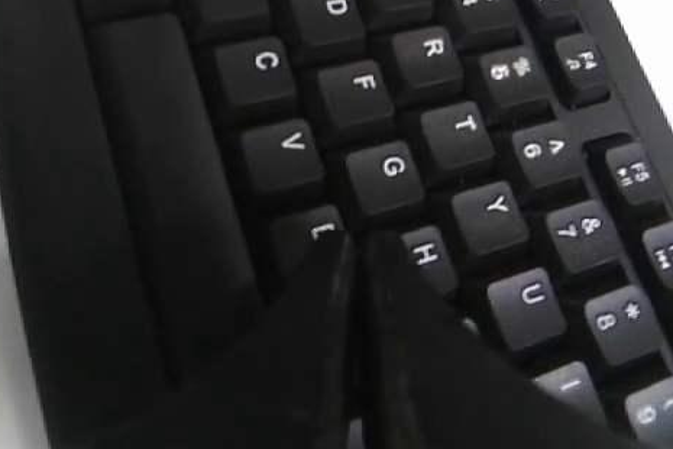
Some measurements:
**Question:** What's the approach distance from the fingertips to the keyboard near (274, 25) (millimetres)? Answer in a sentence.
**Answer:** The approach depth from the fingertips to the keyboard is about 52 millimeters.

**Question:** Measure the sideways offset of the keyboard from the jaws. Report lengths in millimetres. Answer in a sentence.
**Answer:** Taken left-right from the claw, the keyboard is located 17 millimeters to the left.

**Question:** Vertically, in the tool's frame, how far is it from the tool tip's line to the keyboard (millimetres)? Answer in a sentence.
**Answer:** The TCP, moving up or down in the tool frame to center on the keyboard, needs to go 39 millimeters up.

